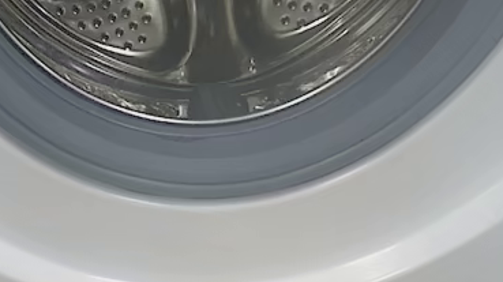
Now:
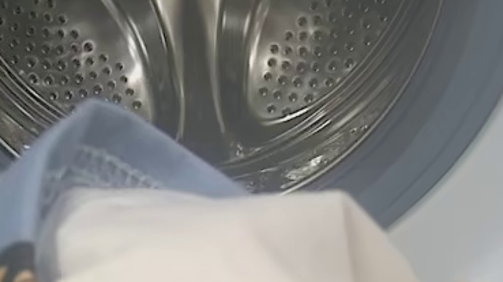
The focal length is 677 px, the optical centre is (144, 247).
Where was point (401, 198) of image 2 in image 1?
[436, 89]
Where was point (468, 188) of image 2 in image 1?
out of view
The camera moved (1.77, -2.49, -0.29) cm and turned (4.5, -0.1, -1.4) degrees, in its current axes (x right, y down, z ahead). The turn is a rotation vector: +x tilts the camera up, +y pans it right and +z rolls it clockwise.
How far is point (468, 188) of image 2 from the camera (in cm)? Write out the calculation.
Same point in image 1: out of view, so can't triangulate
Depth ≈ 35.3 cm
